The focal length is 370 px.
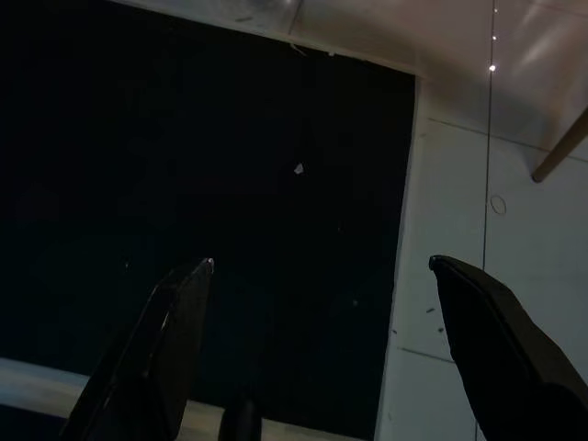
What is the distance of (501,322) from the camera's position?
0.249 feet

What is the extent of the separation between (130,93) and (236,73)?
0.818ft

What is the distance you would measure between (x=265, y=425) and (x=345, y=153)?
569 mm

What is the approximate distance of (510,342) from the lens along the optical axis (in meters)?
0.072

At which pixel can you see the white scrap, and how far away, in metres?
(299, 169), 0.826 metres

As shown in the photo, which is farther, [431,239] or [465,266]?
[431,239]

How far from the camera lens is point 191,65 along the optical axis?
90.6 centimetres

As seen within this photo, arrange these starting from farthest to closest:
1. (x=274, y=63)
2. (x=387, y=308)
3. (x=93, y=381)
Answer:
1. (x=274, y=63)
2. (x=387, y=308)
3. (x=93, y=381)

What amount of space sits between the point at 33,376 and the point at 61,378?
45mm

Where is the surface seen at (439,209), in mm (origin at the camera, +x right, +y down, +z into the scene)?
(324, -16, 828)

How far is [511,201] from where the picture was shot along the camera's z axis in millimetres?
857

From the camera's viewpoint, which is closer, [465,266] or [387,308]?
[465,266]

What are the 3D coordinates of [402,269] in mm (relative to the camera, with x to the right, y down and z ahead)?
(222, 109, 761)

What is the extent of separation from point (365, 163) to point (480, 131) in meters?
0.328

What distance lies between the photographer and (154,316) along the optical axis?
0.078 meters

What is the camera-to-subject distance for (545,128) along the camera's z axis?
37.56 inches

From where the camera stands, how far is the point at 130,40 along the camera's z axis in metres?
0.917

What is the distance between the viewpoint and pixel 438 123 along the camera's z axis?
0.923 metres
